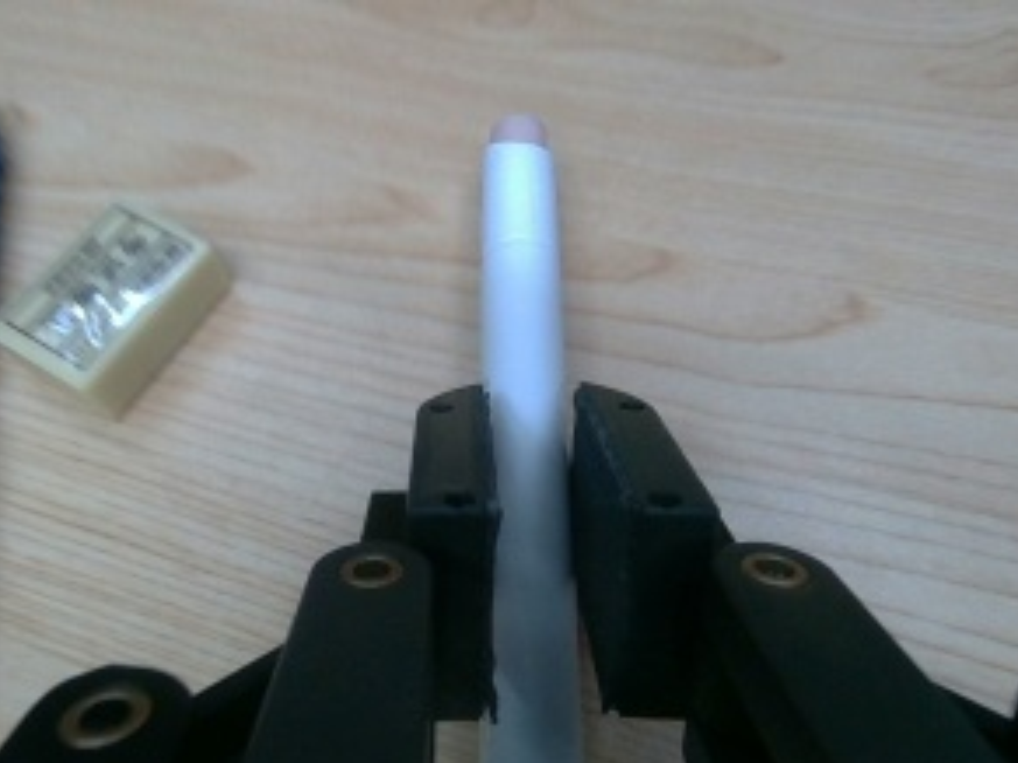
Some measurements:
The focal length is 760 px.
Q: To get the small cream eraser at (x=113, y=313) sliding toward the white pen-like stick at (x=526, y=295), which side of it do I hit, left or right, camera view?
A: Left.
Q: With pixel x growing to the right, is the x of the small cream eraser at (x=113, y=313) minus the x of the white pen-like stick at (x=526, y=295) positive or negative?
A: Negative.
